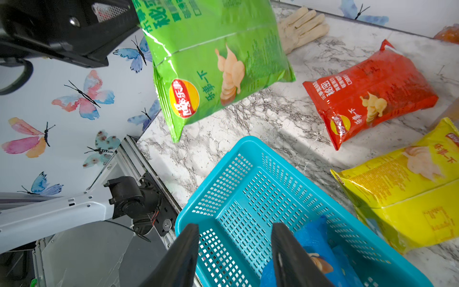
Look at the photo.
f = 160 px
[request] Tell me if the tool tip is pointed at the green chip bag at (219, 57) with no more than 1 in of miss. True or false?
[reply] false
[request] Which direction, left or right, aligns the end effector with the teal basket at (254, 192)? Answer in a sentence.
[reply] Aligning the TCP with the teal basket at (254, 192) requires a shift to the right.
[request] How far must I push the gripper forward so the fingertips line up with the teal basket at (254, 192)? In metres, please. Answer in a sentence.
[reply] Projected onto the approach axis, the distance from the fingertips to the teal basket at (254, 192) comes to 0.25 m.
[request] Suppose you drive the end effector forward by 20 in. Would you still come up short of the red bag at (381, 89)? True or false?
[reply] false
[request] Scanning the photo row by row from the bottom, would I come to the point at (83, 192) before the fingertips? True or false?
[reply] False.
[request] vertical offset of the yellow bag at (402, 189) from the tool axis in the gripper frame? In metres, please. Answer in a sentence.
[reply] The up/down offset of the yellow bag at (402, 189) from the tool axis, in the tool frame, is 0.09 m down.
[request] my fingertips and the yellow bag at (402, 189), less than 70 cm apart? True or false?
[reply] true
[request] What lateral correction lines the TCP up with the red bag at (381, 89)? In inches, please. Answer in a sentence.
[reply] With respect to the gripper tips, the lateral displacement of the red bag at (381, 89) is 12 in right.
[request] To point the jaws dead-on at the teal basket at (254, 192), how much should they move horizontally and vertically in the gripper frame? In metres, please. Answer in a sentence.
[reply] The sideways and vertical offset from the gripper's axis to the teal basket at (254, 192) is 0.06 m right and 0.20 m down.
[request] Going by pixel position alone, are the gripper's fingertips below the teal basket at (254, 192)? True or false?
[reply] True.
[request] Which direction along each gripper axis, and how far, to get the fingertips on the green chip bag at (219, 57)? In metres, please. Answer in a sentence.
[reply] The TCP reaches the green chip bag at (219, 57) after a tool-frame translation of 0.01 m left, 0.09 m up and 0.13 m forward.
